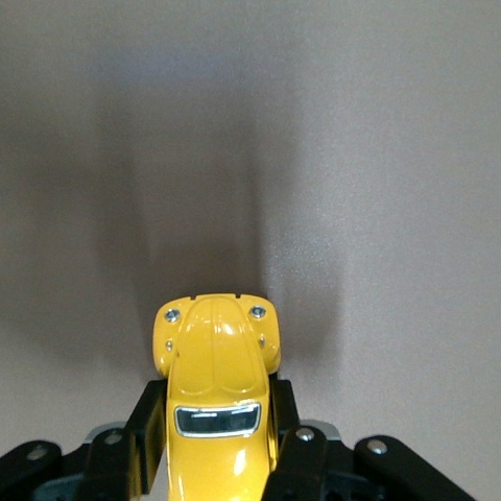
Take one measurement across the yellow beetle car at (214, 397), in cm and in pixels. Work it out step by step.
Actual size: about 3.3 cm
Edge pixels: (167, 397), (269, 397)
Apparent size = 269 - 167 = 102 px
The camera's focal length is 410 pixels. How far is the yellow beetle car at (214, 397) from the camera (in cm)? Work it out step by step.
Distance from the camera = focal length * actual size / apparent size = 410 * 3.3 / 102 = 13.3 cm
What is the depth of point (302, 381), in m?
0.172
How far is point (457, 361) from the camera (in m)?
0.173
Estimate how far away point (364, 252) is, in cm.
16.5
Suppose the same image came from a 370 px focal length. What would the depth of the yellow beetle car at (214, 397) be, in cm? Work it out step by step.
Distance from the camera = focal length * actual size / apparent size = 370 * 3.3 / 102 = 12.0 cm
